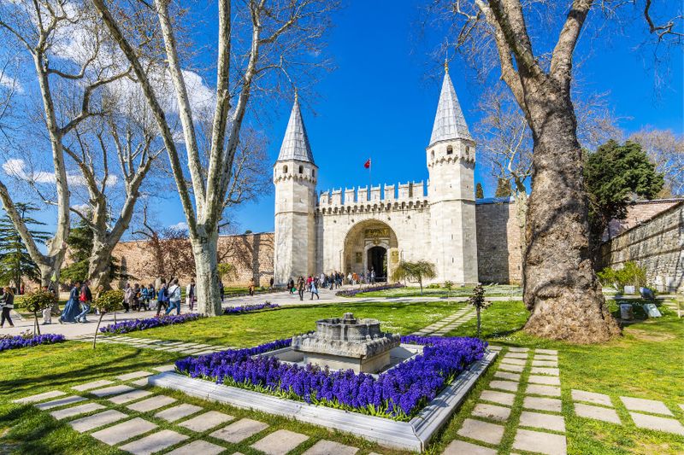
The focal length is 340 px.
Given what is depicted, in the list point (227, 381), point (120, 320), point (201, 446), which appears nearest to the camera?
point (201, 446)

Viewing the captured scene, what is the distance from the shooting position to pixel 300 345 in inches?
171

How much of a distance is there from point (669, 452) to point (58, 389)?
19.3 ft

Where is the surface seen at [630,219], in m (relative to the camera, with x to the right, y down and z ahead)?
(20.78, -0.55, 24.45)

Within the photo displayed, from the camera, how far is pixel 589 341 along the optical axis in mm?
5910

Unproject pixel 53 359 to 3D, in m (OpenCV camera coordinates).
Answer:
(-4.77, 2.19, 5.61)

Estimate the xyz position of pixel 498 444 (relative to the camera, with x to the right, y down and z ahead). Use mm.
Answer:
(1174, 1634, 2555)

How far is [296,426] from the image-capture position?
291cm

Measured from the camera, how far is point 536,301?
6.72m

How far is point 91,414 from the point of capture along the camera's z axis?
3.18 meters

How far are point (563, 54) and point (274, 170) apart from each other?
2535 cm

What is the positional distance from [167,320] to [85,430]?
7814 millimetres

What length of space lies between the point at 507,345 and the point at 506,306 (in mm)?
6501

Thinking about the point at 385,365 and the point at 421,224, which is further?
the point at 421,224

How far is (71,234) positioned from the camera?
85.8 feet

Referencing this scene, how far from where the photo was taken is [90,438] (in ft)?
8.84

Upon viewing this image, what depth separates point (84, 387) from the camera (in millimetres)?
4031

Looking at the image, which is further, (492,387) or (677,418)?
(492,387)

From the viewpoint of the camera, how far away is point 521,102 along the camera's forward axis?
7457 millimetres

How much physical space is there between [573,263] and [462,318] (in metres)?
3.89

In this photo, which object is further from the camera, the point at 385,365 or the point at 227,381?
the point at 385,365

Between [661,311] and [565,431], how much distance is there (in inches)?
340

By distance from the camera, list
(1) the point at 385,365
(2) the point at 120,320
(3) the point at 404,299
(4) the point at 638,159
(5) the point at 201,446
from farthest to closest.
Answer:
(4) the point at 638,159 > (3) the point at 404,299 > (2) the point at 120,320 > (1) the point at 385,365 > (5) the point at 201,446
